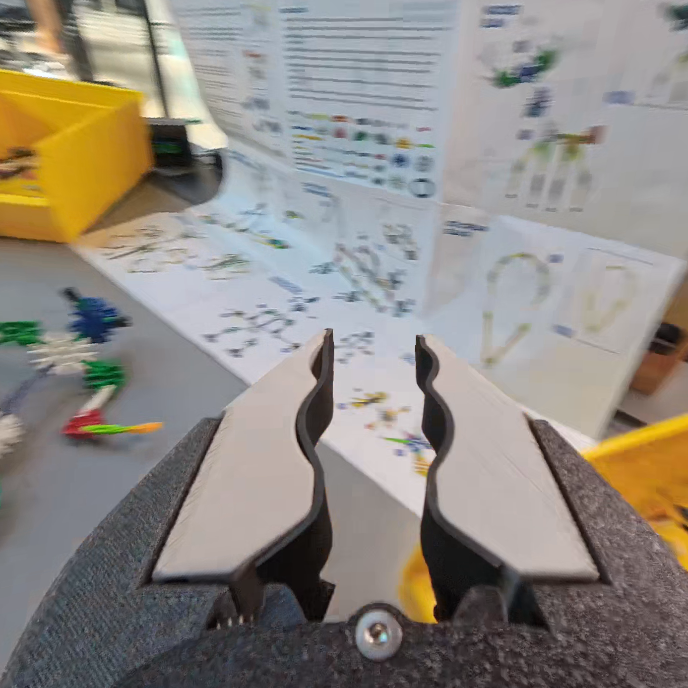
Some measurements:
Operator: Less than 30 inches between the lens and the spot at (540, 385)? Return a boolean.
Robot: true
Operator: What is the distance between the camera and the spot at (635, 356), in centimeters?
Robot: 27.6 centimeters
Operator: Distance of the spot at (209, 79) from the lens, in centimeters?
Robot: 49.9 centimeters
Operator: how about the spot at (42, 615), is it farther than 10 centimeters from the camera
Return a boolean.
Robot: false
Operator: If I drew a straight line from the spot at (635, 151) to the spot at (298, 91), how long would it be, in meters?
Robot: 0.298 meters
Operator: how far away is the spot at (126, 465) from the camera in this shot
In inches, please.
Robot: 10.7 inches
